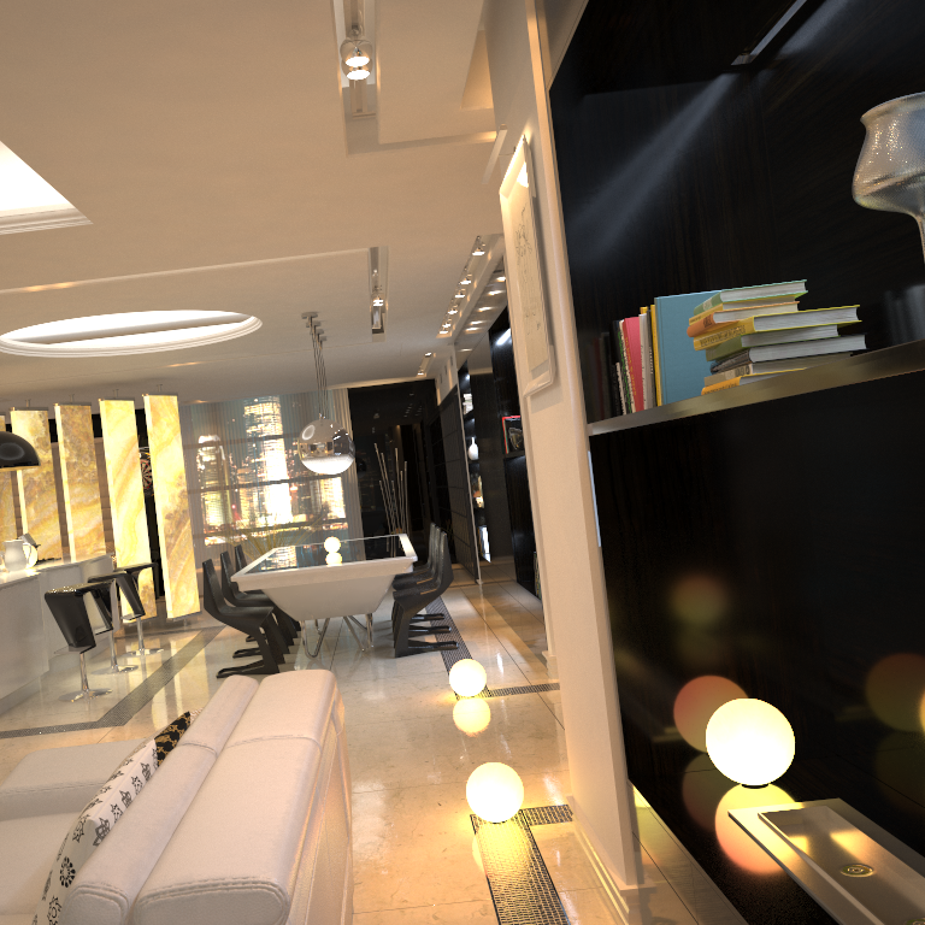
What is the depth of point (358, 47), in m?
3.407
